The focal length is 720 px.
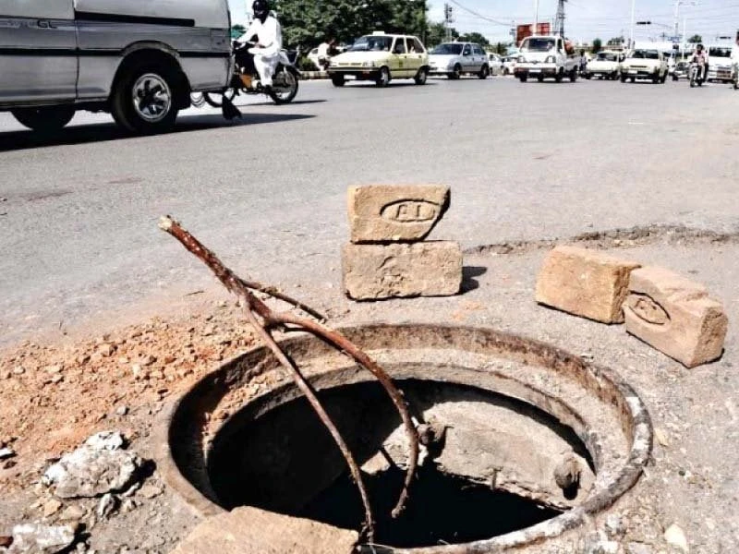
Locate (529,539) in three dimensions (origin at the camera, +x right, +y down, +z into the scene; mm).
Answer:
(458, 750, 2051)

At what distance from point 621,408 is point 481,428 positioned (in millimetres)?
1006

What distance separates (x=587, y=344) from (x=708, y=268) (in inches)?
61.1

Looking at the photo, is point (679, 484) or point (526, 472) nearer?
point (679, 484)

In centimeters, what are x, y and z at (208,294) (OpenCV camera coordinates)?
(-91, 10, 404)

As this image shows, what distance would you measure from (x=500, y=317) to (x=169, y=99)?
7.72 metres

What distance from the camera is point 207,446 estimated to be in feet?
9.87

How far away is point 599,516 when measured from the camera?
2.17m

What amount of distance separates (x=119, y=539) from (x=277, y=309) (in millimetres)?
1783

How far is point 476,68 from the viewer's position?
3114 centimetres

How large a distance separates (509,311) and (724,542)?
1832 millimetres

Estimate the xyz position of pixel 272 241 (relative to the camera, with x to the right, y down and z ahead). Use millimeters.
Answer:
(-674, -246, 4969)

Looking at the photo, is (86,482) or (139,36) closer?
(86,482)

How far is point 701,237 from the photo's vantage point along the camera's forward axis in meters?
5.08

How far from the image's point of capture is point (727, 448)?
2598 mm

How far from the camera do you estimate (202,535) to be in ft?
5.97

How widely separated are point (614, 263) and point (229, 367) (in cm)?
190

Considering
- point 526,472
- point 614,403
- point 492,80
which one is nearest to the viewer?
point 614,403

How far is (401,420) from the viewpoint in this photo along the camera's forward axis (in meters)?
4.06

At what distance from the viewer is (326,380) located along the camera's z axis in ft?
11.8

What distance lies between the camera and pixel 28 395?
2.98 m

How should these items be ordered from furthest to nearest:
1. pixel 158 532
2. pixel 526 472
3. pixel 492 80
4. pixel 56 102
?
pixel 492 80
pixel 56 102
pixel 526 472
pixel 158 532

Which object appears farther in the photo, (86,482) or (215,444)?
(215,444)
